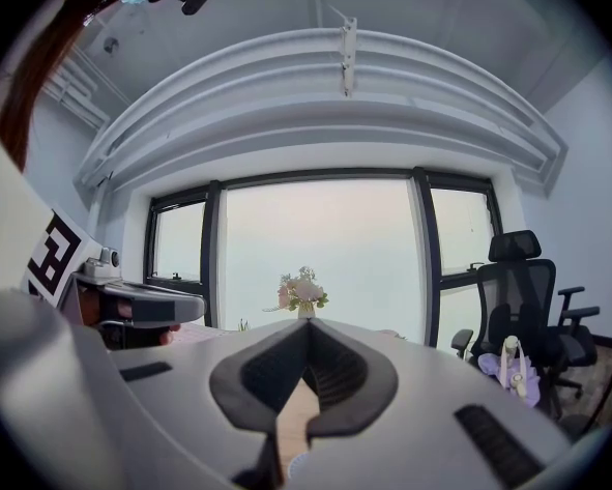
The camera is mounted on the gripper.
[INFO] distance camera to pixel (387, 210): 1.130 m
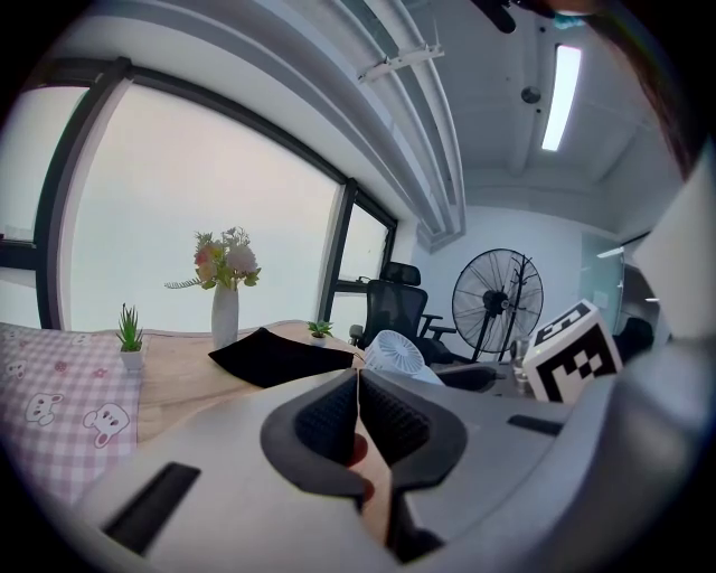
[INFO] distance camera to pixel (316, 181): 1.147 m
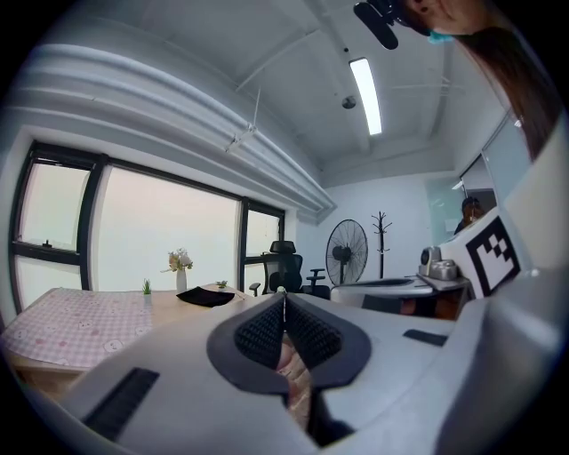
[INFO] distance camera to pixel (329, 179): 3.310 m
